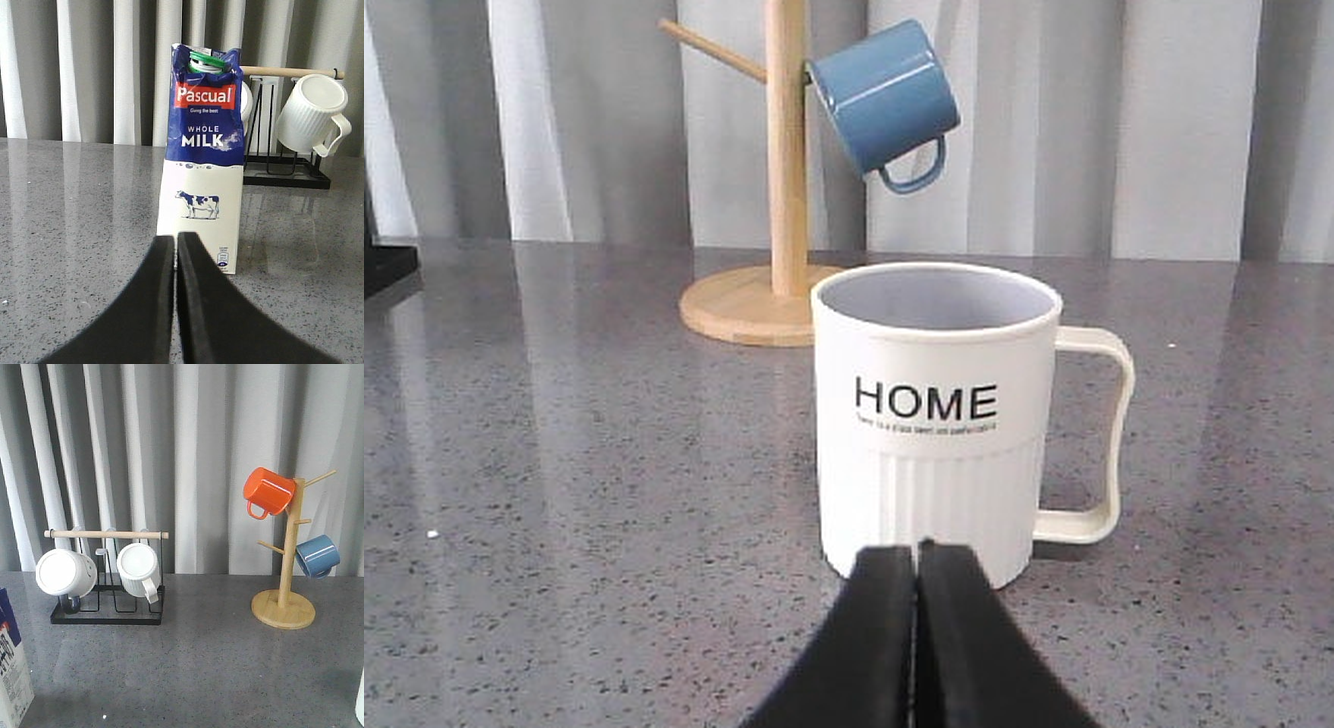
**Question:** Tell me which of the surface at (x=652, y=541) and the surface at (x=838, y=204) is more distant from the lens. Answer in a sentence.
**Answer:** Measured from the camera, the farther of the surface at (x=652, y=541) and the surface at (x=838, y=204) is the surface at (x=838, y=204).

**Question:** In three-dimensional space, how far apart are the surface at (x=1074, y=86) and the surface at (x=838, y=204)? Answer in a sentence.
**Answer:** The distance from the surface at (x=1074, y=86) to the surface at (x=838, y=204) is 7 inches.

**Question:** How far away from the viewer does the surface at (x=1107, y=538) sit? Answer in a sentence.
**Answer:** The distance between the camera and the surface at (x=1107, y=538) comes out to 15 inches.

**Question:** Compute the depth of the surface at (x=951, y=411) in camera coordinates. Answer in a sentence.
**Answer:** The surface at (x=951, y=411) appears at a camera distance of 12 inches.

